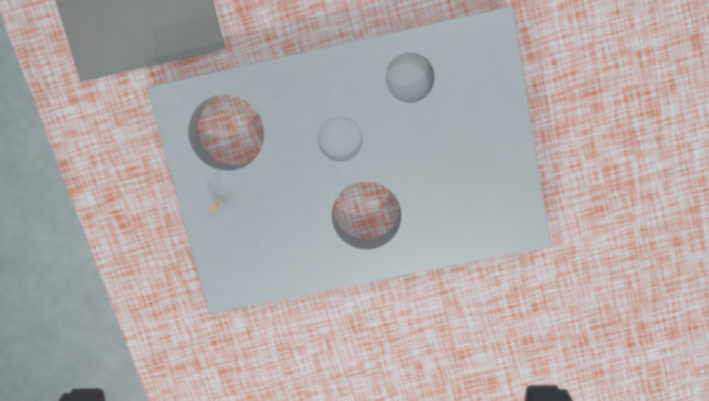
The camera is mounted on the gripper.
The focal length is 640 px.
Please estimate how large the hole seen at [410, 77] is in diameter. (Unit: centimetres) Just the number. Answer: 2.8
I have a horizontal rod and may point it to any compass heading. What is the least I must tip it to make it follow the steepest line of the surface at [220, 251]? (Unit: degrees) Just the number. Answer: 0
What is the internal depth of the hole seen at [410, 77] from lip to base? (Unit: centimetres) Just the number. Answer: 1.2
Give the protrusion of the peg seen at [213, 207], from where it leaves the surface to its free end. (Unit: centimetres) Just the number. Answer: 1.4
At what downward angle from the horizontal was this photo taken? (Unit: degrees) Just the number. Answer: 78
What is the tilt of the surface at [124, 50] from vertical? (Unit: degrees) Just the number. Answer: 90
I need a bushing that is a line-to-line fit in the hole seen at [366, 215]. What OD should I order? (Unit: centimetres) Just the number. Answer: 4.2
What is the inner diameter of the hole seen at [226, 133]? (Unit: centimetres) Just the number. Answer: 4.5
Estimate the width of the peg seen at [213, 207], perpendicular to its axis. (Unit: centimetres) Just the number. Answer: 0.5
